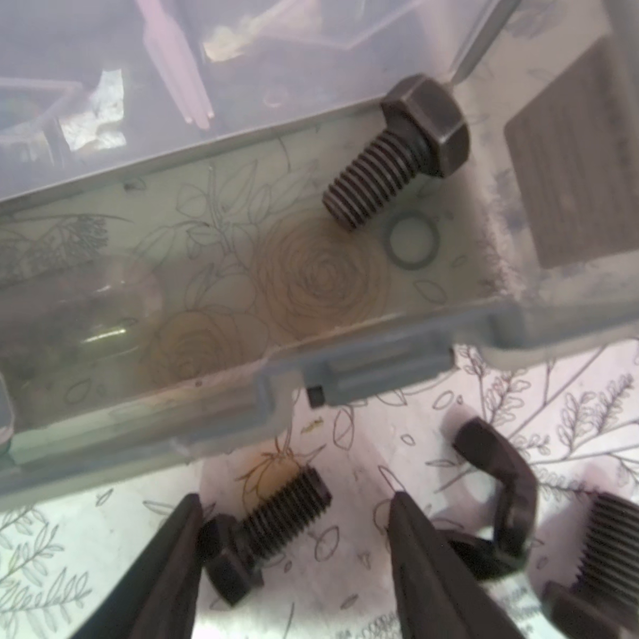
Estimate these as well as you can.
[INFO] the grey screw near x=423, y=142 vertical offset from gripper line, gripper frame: up 8.3 cm
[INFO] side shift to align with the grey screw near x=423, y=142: right 3.1 cm
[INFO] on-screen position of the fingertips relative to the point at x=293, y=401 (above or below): below
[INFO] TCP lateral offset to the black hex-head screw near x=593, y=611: right 6.9 cm
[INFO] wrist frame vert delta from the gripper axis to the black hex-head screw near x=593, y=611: down 0.7 cm
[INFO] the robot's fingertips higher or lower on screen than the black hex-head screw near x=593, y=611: higher
